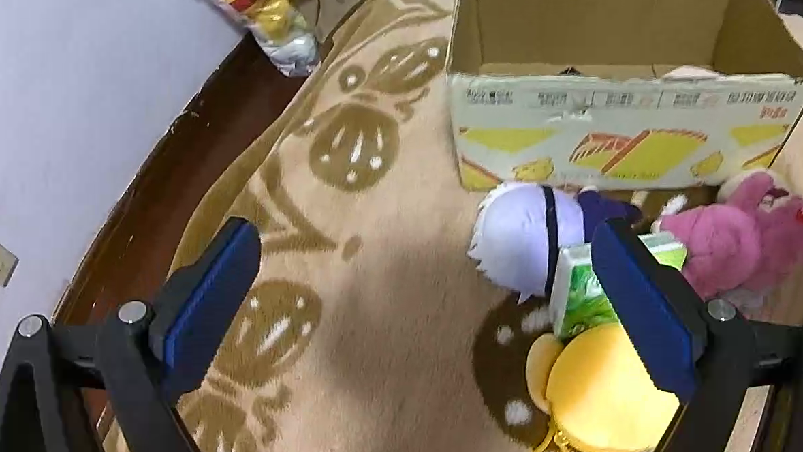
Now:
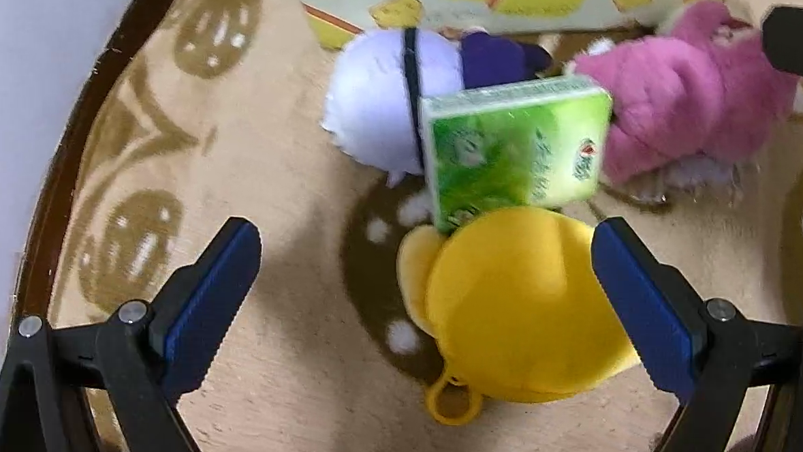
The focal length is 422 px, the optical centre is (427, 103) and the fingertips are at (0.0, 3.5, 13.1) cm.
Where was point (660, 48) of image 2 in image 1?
[722, 213]
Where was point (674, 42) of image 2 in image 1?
[732, 209]
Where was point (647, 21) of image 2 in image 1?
[712, 183]
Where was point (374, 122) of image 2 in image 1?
[519, 258]
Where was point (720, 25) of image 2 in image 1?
[765, 194]
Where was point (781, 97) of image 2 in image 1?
[801, 248]
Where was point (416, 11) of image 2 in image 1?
[548, 171]
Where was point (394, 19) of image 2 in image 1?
[530, 175]
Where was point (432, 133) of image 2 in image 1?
[570, 274]
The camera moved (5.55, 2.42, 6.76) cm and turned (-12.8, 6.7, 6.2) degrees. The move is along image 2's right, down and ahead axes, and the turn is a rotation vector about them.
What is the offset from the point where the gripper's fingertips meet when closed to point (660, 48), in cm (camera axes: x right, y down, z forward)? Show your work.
In image 1: (722, 213)
Lens distortion: too large to triangulate
Depth ≈ 15.8 cm
Right of the camera ≈ 9.9 cm
Down from the camera ≈ -2.3 cm
From the fingertips = (right, down, depth) - fingertips = (9.9, -2.3, 15.8) - (0.0, 3.5, 13.1) = (9.9, -5.8, 2.7) cm
Would the fingertips close on that exact spot? no
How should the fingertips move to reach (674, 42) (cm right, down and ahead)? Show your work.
In image 1: (732, 209)
Lens distortion: too large to triangulate
Depth ≈ 15.8 cm
Right of the camera ≈ 10.7 cm
Down from the camera ≈ -2.6 cm
From the fingertips = (right, down, depth) - fingertips = (10.7, -2.6, 15.8) - (0.0, 3.5, 13.1) = (10.7, -6.1, 2.7) cm
Would the fingertips close on that exact spot? no
